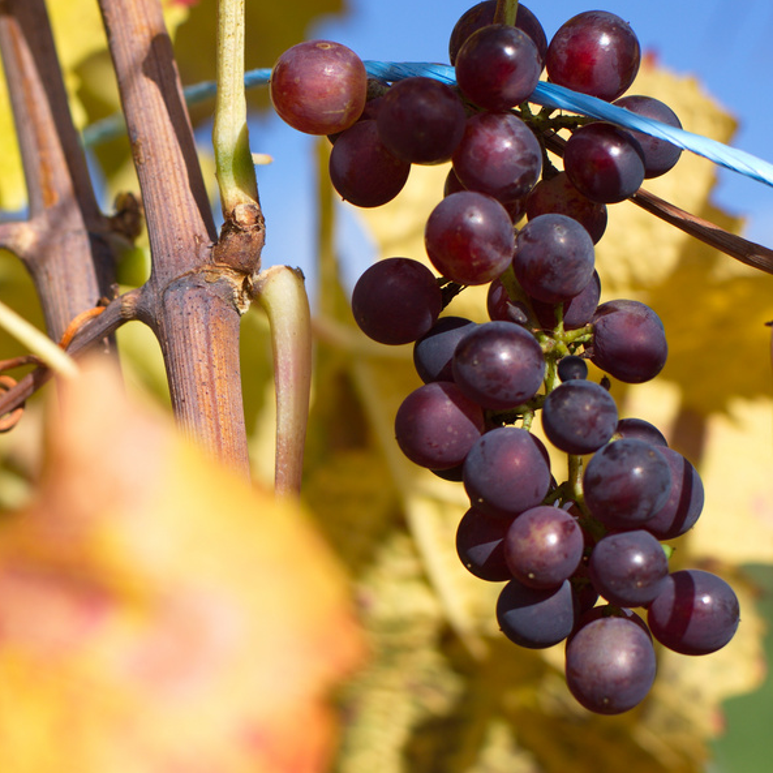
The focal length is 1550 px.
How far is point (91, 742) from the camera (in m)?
0.188
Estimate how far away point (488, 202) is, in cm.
25.9
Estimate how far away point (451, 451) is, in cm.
27.3
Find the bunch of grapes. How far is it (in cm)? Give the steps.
Pixel: (529, 334)
Edge pixels: (456, 24), (631, 705)
Size in the image = sqrt((631 - 456)^2 + (705 - 24)^2) = 703 px
Physical size: about 12.2 cm
Depth = focal length * physical size / size in the image = 1550 * 12.2 / 703 = 26.9 cm
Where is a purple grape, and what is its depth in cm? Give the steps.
Pixel: (595, 55)
Edge pixels: (548, 52), (638, 56)
Size in the image = sqrt((638 - 548)^2 + (56 - 52)^2) = 90 px
Physical size: about 1.6 cm
Depth = focal length * physical size / size in the image = 1550 * 1.6 / 90 = 27.6 cm
